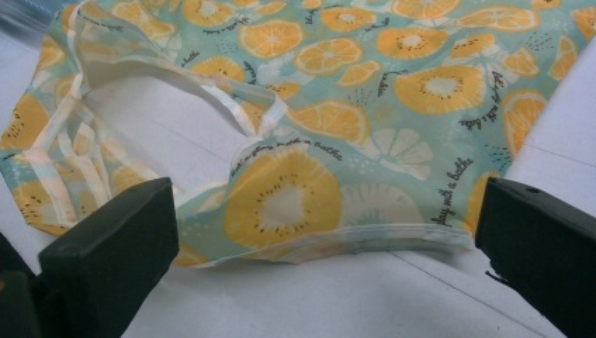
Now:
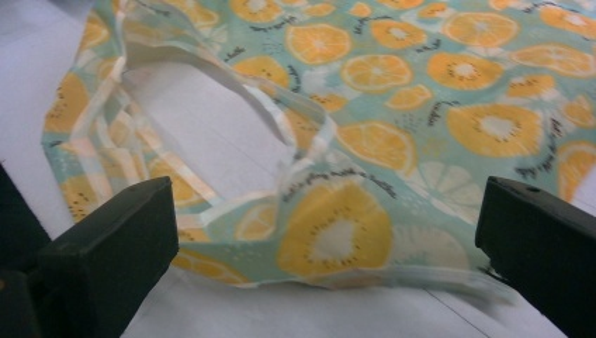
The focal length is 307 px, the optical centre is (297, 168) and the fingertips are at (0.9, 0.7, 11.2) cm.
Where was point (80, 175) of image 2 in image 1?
[33, 180]
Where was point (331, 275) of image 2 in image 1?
[287, 244]
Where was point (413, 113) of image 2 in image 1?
[364, 87]
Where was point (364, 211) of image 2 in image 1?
[311, 176]
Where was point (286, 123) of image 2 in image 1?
[243, 115]
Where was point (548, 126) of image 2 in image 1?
[491, 78]
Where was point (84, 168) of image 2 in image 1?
[37, 174]
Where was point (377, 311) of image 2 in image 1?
[344, 279]
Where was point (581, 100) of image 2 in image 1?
[522, 52]
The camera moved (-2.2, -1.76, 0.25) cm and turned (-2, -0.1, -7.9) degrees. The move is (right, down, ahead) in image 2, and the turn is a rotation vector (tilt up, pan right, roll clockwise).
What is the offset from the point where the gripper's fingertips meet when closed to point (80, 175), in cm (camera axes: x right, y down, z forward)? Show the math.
In image 1: (33, 180)
Lens distortion: small
Corrected for the turn = (33, 180) rotated by (2, 0.1, 7.9) degrees = (35, 133)
Parallax in x = 35 - 80 = -45 px
Pixels from centre = 35 - 297 = -262 px
Depth = (focal length · move right - pixels from centre · move ahead) / parallax = (307 · (-2.2) - (-262) · 0.25) / (-45) = (-675.4 - (-65.5)) / (-45) = -609.9 / (-45) = 13.6 cm
Right of the camera = (x - centre x) · depth / focal length = (80 - 297) · 13.6 / 307 = -9.6 cm
Down from the camera = (y - centre y) · depth / focal length = (175 - 168) · 13.6 / 307 = 0.3 cm
From the fingertips = (right, down, depth) - fingertips = (-9.6, 0.3, 13.6) - (0.9, 0.7, 11.2) = (-10.5, -0.4, 2.4) cm
Would closing now pinch that exact spot? no
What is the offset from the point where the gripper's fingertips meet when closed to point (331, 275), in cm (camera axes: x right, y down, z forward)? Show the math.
In image 1: (287, 244)
Lens distortion: small
Corrected for the turn = (287, 244) rotated by (2, 0.1, 7.9) degrees = (278, 231)
Parallax in x = 278 - 331 = -53 px
Pixels from centre = 278 - 297 = -19 px
Depth = (focal length · move right - pixels from centre · move ahead) / parallax = (307 · (-2.2) - (-19) · 0.25) / (-53) = (-675.4 - (-4.75)) / (-53) = -670.65 / (-53) = 12.7 cm
Right of the camera = (x - centre x) · depth / focal length = (331 - 297) · 12.7 / 307 = 1.4 cm
Down from the camera = (y - centre y) · depth / focal length = (275 - 168) · 12.7 / 307 = 4.4 cm
From the fingertips = (right, down, depth) - fingertips = (1.4, 4.4, 12.7) - (0.9, 0.7, 11.2) = (0.5, 3.7, 1.5) cm
Would closing now pinch that exact spot? no
